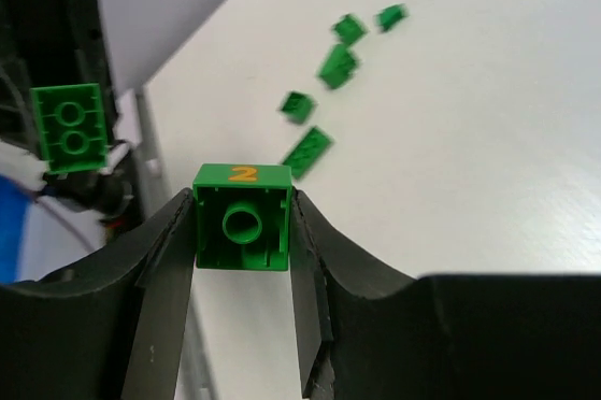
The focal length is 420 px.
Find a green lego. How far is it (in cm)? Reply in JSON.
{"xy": [340, 65], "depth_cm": 50.5}
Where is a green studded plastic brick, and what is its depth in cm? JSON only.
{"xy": [70, 115], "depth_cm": 22.5}
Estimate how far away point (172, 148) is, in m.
0.693
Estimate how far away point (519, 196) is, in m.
0.341
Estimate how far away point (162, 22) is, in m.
0.854
